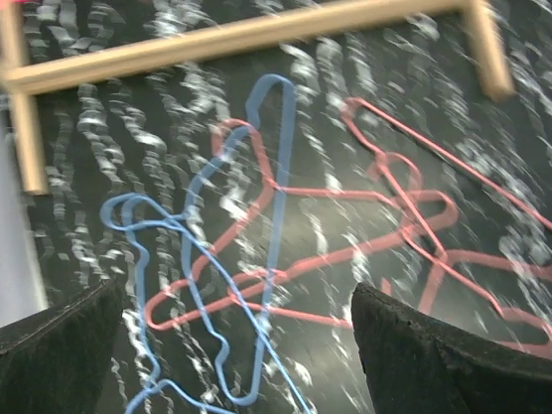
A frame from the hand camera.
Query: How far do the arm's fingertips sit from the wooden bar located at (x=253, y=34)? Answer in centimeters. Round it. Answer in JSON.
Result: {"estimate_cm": 42}
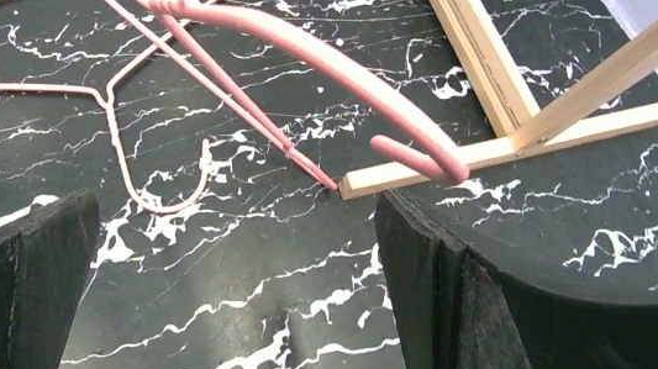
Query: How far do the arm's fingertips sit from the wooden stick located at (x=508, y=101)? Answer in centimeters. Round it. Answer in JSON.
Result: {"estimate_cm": 27}
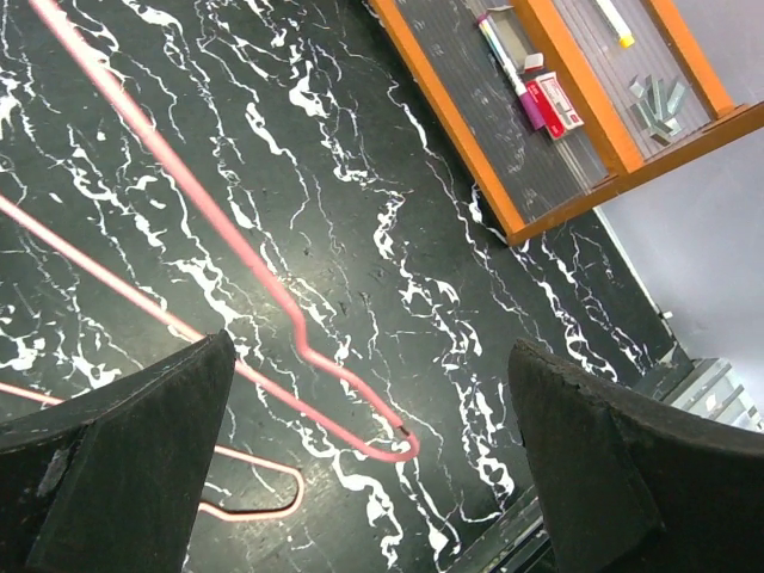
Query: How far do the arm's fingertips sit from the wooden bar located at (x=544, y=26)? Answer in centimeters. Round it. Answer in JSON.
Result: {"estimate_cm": 29}
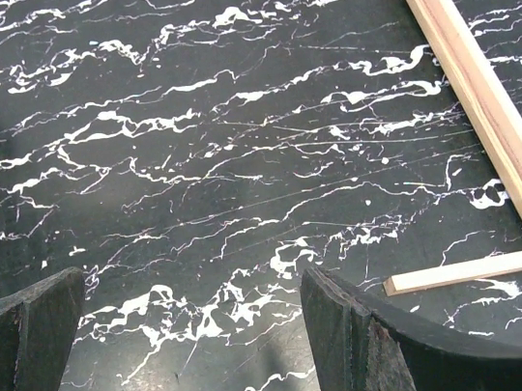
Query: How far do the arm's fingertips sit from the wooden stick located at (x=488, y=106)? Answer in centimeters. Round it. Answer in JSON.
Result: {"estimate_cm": 34}
